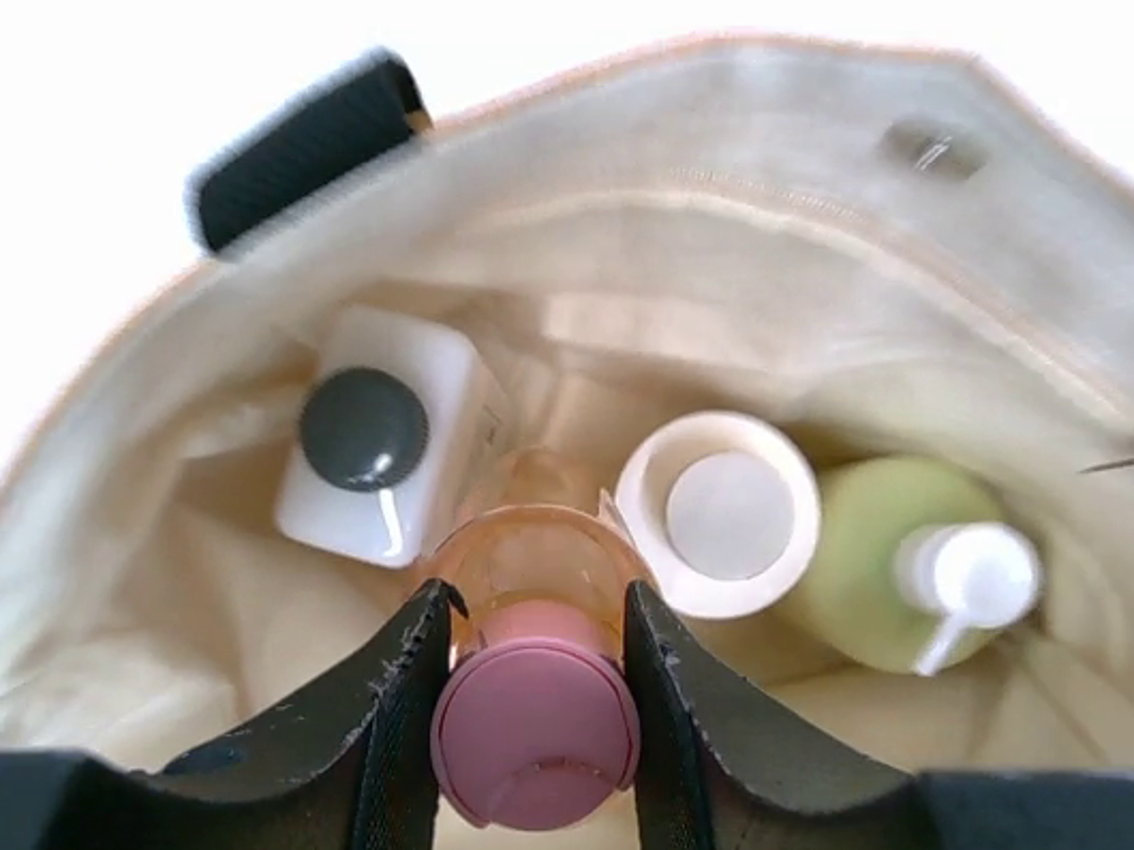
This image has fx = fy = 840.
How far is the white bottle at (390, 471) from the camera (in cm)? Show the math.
Actual size ≈ 7.3 cm
Edge pixels: (364, 561), (435, 323)
Apparent size = √((435 − 364)² + (561 − 323)²) = 248 px
Depth = focal length × actual size ÷ apparent size = 840 × 7.3 ÷ 248 = 24.7 cm
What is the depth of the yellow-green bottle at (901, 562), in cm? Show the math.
Actual size ≈ 6.9 cm
Edge pixels: (820, 538), (1033, 603)
Apparent size = √((1033 − 820)² + (603 − 538)²) = 223 px
Depth = focal length × actual size ÷ apparent size = 840 × 6.9 ÷ 223 = 26.0 cm
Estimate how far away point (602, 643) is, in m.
0.125
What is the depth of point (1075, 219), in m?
0.115
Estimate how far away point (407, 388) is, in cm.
23.3
